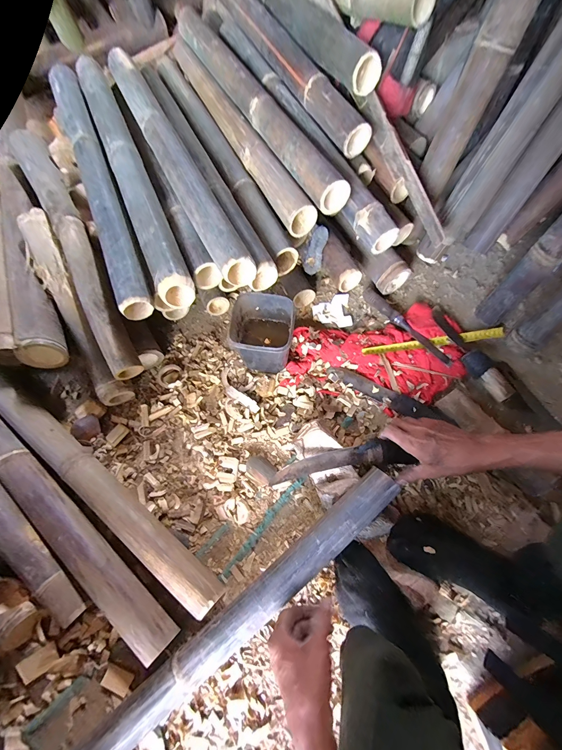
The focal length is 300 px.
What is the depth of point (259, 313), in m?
0.539
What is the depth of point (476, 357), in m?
0.595
